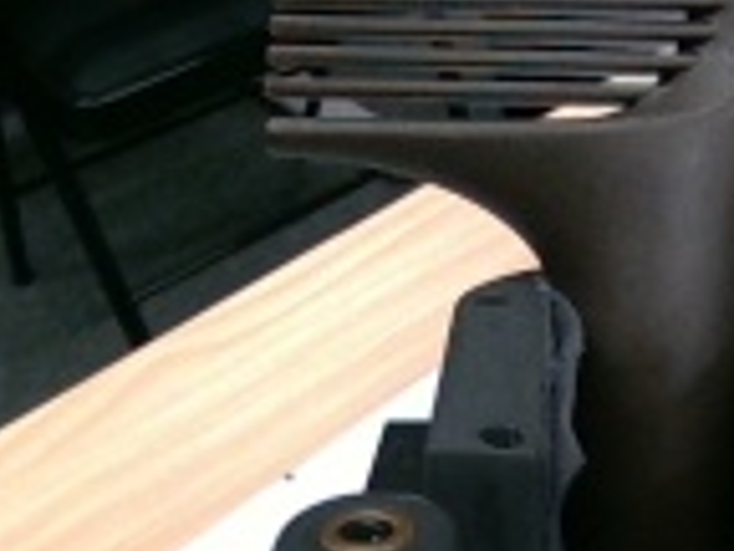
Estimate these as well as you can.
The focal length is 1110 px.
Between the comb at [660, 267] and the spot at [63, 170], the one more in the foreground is the comb at [660, 267].
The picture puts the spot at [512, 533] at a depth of 3.1 inches.
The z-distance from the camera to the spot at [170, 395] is 14.0 inches.
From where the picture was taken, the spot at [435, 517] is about 2.9 inches away.
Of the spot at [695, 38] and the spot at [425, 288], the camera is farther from the spot at [425, 288].
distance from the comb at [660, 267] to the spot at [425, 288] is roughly 10.9 inches
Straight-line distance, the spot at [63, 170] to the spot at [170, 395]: 31.1 inches.
